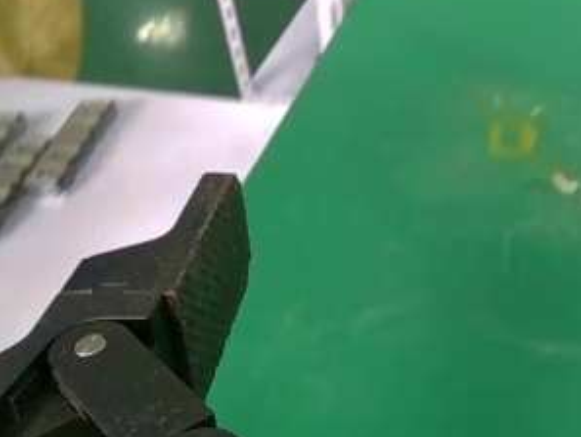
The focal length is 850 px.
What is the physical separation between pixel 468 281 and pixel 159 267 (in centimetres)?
35.3

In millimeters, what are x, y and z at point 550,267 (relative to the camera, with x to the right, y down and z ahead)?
(146, 28, 463)

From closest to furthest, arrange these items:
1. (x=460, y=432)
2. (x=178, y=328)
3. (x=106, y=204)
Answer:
(x=178, y=328) → (x=460, y=432) → (x=106, y=204)

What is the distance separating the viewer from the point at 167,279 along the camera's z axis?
0.129 m

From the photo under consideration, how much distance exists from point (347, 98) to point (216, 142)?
0.198 metres

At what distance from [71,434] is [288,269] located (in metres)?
0.379

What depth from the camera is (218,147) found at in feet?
2.517

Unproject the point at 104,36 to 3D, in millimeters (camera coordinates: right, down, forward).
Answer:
(-456, -463, 2241)

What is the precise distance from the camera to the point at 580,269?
0.459 metres

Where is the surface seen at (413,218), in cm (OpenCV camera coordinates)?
(7.5, 0.0, 50.6)

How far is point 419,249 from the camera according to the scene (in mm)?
487

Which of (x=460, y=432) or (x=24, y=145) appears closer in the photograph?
(x=460, y=432)

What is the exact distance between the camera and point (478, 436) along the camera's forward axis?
1.281 feet

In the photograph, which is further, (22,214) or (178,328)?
(22,214)

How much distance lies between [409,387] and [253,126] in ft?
1.344

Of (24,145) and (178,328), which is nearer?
(178,328)

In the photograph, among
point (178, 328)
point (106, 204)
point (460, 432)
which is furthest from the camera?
point (106, 204)

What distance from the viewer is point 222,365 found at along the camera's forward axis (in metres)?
0.444

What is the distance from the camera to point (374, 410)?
410mm

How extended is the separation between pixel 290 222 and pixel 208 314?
38.0cm

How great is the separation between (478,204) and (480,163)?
0.125 ft

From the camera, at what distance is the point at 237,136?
0.772m

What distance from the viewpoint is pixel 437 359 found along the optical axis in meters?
0.427
